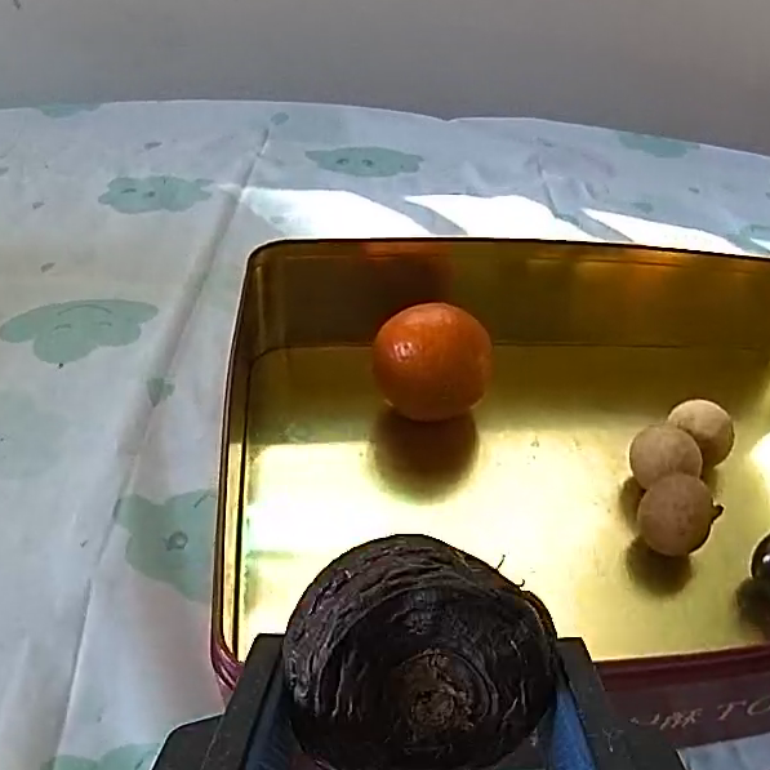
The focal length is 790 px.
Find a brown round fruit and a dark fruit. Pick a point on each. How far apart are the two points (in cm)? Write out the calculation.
Brown round fruit: pixel (680, 511), depth ≈ 23.3 cm
Dark fruit: pixel (422, 668), depth ≈ 10.2 cm
Gap in the image plane ≈ 8.1 cm
Depth gap = 23.3 − 10.2 = 13.1 cm
Distance = √(gap in the image plane² + depth gap²) = √(8.1² + 13.1²) = 15.4 cm
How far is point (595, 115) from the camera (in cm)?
61.8
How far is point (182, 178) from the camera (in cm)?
41.5
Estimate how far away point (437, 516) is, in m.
0.252
